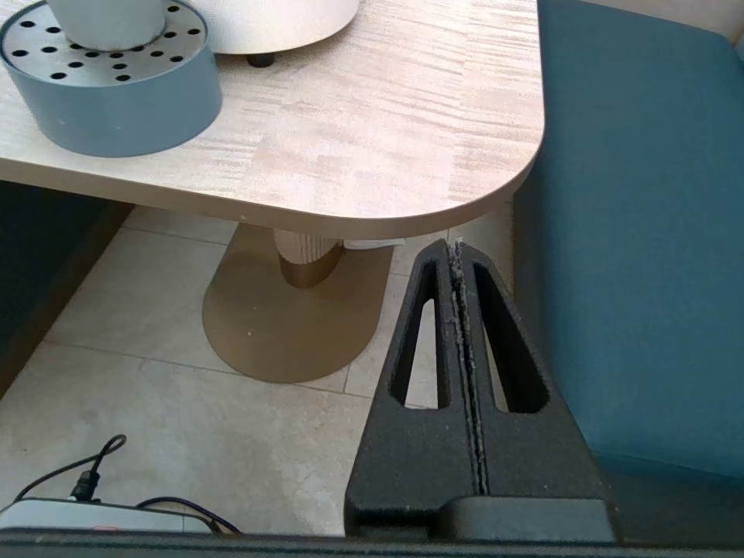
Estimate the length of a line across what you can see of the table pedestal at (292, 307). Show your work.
Actual size: about 38.6 cm
Edge pixels: (205, 294), (377, 321)
Size in pixels = sqrt((377 - 205)^2 + (321 - 294)^2) = 174 px
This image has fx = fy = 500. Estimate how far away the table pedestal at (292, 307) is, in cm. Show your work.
Depth = focal length * actual size / size in pixels = 500 * 38.6 / 174 = 110.9 cm
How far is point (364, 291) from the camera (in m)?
1.139
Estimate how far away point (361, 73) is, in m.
0.401
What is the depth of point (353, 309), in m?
1.109
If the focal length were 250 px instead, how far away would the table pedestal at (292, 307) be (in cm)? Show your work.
Depth = focal length * actual size / size in pixels = 250 * 38.6 / 174 = 55.5 cm
